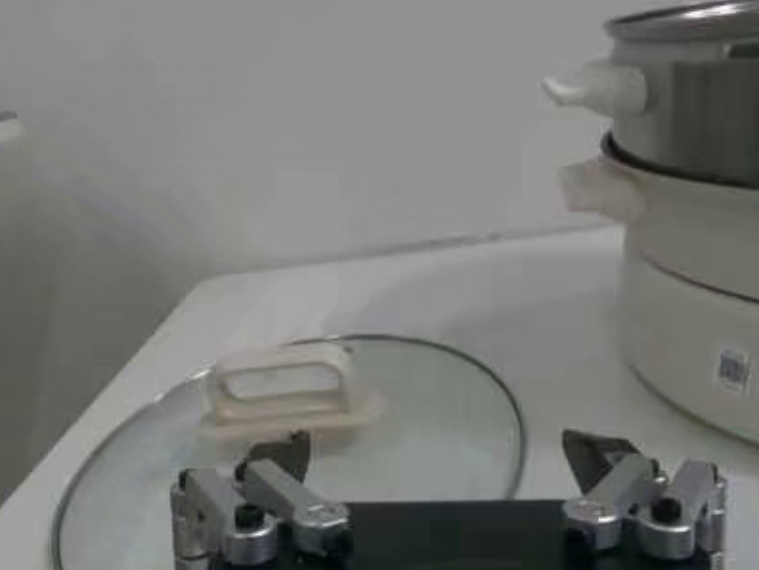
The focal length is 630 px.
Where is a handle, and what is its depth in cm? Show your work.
Position in the image: (601, 190)
Opposite edges: (597, 213), (609, 162)
Size in the image = √((609 - 597)² + (213 - 162)²) = 52 px
Physical size ≈ 3.0 cm
Depth = focal length × physical size / size in the image = 630 × 3.0 / 52 = 36.3 cm
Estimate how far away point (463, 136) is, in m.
0.67
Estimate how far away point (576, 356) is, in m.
0.46
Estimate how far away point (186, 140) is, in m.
0.68
